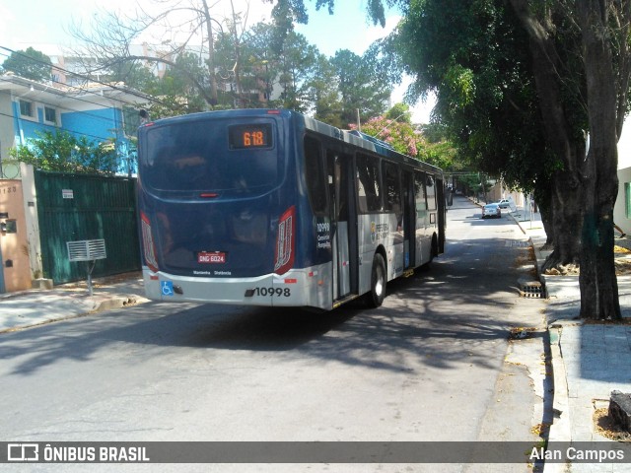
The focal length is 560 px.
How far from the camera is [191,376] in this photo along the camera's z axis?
620 centimetres

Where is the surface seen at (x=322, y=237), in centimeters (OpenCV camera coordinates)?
(10, 2, 780)

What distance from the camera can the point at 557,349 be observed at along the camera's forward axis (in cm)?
680

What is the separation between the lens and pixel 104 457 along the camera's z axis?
417 cm

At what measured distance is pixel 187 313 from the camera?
10.3 metres

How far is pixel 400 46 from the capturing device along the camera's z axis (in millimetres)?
12797

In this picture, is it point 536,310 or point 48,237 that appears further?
point 48,237

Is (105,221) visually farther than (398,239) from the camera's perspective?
Yes

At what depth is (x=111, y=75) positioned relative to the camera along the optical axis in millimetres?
20312

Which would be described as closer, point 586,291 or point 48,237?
point 586,291

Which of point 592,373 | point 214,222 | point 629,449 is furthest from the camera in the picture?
point 214,222

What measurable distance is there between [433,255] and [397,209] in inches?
182

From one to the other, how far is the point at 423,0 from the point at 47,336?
9719 mm

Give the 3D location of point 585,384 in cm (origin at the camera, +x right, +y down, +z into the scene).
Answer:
(260, 143, 535)

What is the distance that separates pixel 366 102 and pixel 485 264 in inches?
1671

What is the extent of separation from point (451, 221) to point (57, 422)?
4627 cm

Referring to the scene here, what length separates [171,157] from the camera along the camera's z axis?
7738 millimetres

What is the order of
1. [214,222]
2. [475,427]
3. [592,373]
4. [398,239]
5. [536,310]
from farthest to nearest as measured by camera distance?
1. [398,239]
2. [536,310]
3. [214,222]
4. [592,373]
5. [475,427]

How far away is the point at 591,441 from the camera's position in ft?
13.3

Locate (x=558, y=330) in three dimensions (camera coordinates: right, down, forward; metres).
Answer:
(3.40, 1.32, 7.76)

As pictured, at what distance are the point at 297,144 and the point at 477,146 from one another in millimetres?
7973

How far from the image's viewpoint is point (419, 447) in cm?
436

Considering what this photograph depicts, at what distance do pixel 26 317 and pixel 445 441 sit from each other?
8.47m
